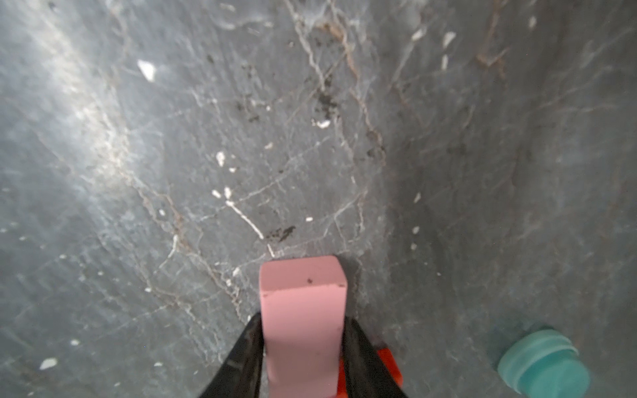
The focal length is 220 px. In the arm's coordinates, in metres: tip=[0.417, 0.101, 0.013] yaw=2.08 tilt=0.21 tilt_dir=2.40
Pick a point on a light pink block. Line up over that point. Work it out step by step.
Light pink block: at (303, 300)
Going straight down, the gripper lands at: (308, 327)
Error right in the image ≈ -0.004 m
Error up in the image ≈ 0.024 m
Image right, in the arm's axes = (cos(yaw), sin(yaw)) = (cos(2.08), sin(2.08)) = (-0.487, 0.873)
Image up, in the arm's axes = (-sin(yaw), cos(yaw)) = (-0.873, -0.487)
Move = error right * image right + error up * image up = -0.004 * (-0.487, 0.873) + 0.024 * (-0.873, -0.487) = (-0.019, -0.015) m
New position = tip + move = (0.417, 0.101) + (-0.019, -0.015) = (0.398, 0.086) m
Length of the move = sqrt((-0.019)^2 + (-0.015)^2) = 0.024 m
Lined up to begin with (within 0.02 m)? 0.024 >= 0.02, so no
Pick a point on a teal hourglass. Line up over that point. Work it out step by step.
Teal hourglass: at (541, 358)
Going straight down, the gripper lands at: (308, 327)
Error right in the image ≈ 0.130 m
Error up in the image ≈ -0.040 m
Image right, in the arm's axes = (cos(yaw), sin(yaw)) = (cos(2.08), sin(2.08)) = (-0.487, 0.873)
Image up, in the arm's axes = (-sin(yaw), cos(yaw)) = (-0.873, -0.487)
Move = error right * image right + error up * image up = 0.130 * (-0.487, 0.873) + (-0.040) * (-0.873, -0.487) = (-0.028, 0.133) m
New position = tip + move = (0.417, 0.101) + (-0.028, 0.133) = (0.389, 0.234) m
Length of the move = sqrt((-0.028)^2 + 0.133^2) = 0.136 m
Lined up to begin with (within 0.02 m)? 0.136 >= 0.02, so no
